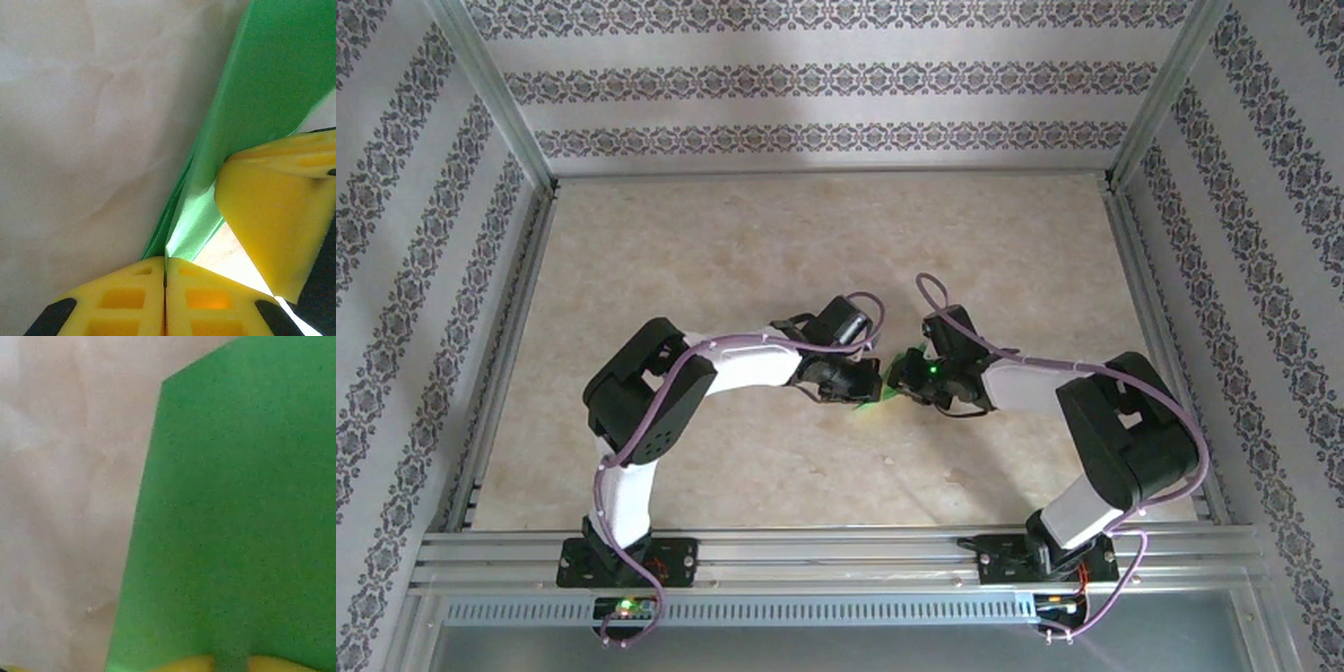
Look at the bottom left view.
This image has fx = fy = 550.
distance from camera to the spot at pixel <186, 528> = 0.095 metres.
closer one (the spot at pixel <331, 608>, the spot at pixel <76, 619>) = The spot at pixel <331, 608>.
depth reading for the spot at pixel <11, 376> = 0.123 metres.
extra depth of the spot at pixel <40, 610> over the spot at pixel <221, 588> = 0.048 metres.
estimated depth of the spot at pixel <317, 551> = 0.077 metres.
